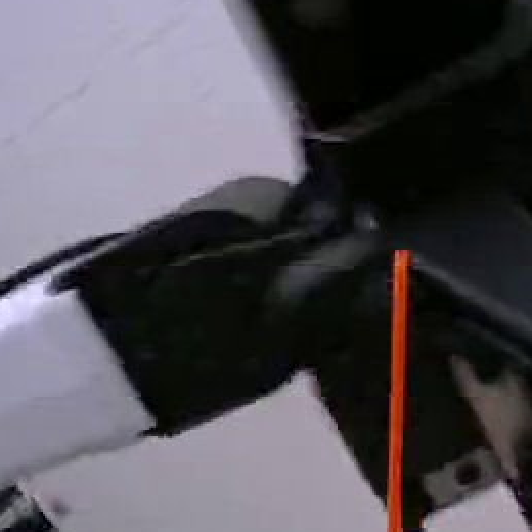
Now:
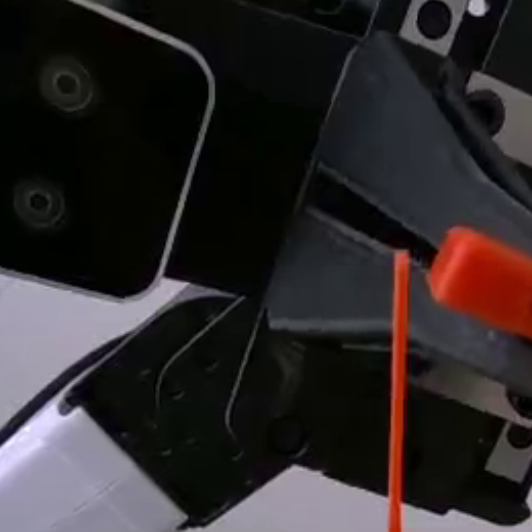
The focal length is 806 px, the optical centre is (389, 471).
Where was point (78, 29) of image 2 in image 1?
moved
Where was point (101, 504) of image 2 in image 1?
[84, 404]
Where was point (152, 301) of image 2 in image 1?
[130, 214]
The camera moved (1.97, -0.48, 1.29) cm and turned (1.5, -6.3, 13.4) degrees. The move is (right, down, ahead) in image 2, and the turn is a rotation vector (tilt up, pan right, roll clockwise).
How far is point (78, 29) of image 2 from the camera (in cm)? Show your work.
In image 1: it moved, so can't triangulate
Estimated depth ~ 11.4 cm
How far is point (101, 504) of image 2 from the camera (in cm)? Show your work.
In image 1: (84, 404)
Lens distortion: small
Without the rotation = (84, 404) rotated by (-1.5, 6.3, -13.4) degrees = (177, 487)
Disparity in x = 177 - 101 = 76 px
Pixels from centre = 177 - 389 = -212 px
Depth = (focal length * move right - pixels from centre * move ahead) / disparity = (806 * 1.97 - (-212) * 1.29) / 76 = (1587.82 - (-273.48)) / 76 = 1861.3 / 76 = 24.5 cm
